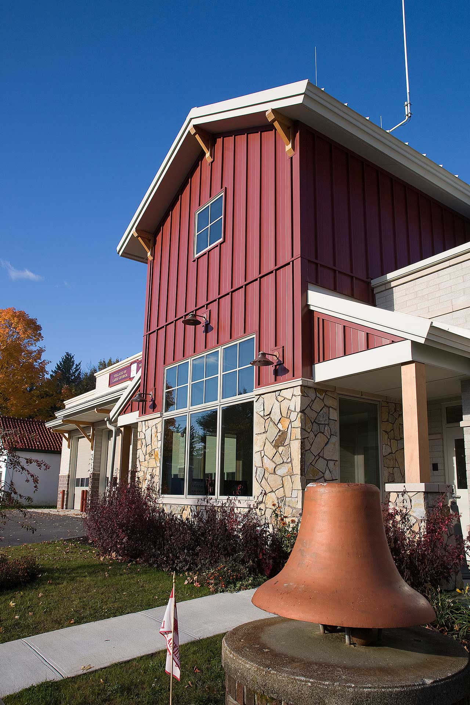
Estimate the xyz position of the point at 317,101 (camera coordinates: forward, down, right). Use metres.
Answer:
(9.82, -4.53, 1.49)

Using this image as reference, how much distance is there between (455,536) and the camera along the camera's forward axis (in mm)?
6738

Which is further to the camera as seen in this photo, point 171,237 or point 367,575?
point 171,237

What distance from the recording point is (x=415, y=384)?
7445 millimetres

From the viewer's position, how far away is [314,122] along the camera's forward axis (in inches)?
405

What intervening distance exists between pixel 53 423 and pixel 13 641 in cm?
1909

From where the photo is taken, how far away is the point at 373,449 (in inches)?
384

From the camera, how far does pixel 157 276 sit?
15.0 m

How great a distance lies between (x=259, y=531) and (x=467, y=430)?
3.41 meters

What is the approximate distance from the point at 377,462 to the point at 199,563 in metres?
3.62

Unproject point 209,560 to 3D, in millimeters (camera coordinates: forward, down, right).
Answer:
(8203, 3134, -379)

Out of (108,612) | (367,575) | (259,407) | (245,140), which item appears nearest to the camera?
(367,575)

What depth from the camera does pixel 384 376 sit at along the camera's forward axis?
8609 mm

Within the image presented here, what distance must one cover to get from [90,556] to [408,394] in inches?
261

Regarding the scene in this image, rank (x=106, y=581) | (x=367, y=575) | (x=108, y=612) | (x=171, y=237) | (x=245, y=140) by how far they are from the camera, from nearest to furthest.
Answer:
(x=367, y=575), (x=108, y=612), (x=106, y=581), (x=245, y=140), (x=171, y=237)

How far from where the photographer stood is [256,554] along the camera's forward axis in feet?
25.8

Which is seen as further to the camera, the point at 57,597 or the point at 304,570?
the point at 57,597

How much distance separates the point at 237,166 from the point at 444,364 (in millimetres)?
6727

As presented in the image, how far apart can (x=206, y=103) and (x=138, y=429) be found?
8.25 meters

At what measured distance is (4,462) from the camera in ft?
27.5

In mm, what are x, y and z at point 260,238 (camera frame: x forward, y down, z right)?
(10859, -2281, 516)

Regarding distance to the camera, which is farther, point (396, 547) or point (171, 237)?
point (171, 237)

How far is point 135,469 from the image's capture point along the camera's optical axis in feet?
45.6
